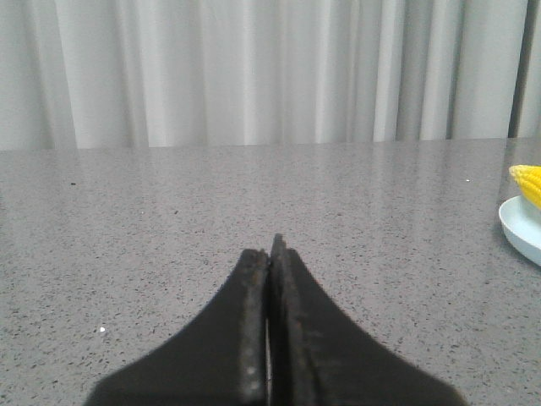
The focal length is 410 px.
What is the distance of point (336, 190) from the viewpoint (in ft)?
1.66

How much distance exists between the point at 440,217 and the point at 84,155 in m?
0.57

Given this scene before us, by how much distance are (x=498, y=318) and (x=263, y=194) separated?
0.946 feet

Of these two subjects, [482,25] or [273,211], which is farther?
[482,25]

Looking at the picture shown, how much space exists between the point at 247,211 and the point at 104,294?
0.18 meters

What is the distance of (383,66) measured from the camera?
0.73 m

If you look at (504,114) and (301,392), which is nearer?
(301,392)

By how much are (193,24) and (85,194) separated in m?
0.36

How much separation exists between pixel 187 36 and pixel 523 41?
0.58m

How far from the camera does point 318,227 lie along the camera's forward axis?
16.02 inches

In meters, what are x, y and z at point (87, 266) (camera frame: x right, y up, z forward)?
(-0.151, -0.068, 0.344)

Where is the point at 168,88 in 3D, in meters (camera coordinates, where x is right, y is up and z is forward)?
(-0.179, 0.167, 0.724)

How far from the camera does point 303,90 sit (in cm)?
74.3

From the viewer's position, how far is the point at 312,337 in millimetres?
73

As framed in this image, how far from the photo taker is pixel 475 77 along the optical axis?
0.75m

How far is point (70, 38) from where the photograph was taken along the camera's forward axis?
69.5 centimetres

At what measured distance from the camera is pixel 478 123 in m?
0.77

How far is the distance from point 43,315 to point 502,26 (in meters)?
0.78

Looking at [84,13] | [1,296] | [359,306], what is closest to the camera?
[359,306]

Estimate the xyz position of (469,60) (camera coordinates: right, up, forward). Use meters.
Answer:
(0.354, 0.221, 0.747)

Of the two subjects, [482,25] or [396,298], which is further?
[482,25]

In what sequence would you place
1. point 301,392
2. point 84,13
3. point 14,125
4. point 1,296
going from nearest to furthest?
point 301,392
point 1,296
point 84,13
point 14,125

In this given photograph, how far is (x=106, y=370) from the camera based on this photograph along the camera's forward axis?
0.765 feet
